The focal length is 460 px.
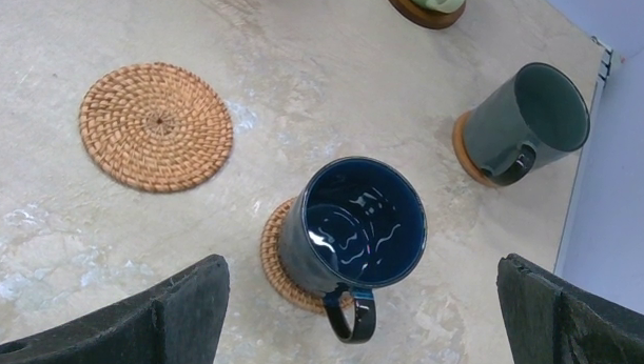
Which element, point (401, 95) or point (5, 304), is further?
point (401, 95)

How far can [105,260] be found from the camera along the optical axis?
0.322 metres

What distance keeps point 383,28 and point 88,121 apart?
11.60 inches

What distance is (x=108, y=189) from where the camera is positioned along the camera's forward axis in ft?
1.112

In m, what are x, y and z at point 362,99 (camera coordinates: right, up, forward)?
(0.040, 0.079, 0.445)

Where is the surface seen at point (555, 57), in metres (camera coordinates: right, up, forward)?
(0.306, 0.164, 0.581)

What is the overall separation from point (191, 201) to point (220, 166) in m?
0.036

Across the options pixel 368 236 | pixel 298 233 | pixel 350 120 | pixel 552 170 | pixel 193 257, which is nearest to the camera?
pixel 298 233

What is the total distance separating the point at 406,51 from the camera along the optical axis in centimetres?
48.9

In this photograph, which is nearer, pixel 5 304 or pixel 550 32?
pixel 5 304

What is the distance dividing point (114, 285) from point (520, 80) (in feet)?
1.225

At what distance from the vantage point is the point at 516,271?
126mm

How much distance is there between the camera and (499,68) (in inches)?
20.97

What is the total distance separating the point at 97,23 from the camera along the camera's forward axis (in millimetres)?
383

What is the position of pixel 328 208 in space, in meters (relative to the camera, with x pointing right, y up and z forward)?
(0.006, -0.022, 0.369)

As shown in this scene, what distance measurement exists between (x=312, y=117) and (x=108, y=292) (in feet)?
0.707

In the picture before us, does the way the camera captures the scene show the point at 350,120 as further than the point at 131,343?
Yes

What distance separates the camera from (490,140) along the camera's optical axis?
41.9 centimetres

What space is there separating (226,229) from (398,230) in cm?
13.1

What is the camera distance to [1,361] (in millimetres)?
67

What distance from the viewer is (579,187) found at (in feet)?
1.745

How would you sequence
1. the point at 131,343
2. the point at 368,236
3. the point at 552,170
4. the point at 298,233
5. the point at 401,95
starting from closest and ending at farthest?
the point at 131,343, the point at 298,233, the point at 368,236, the point at 401,95, the point at 552,170

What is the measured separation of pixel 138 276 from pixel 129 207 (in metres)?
0.050
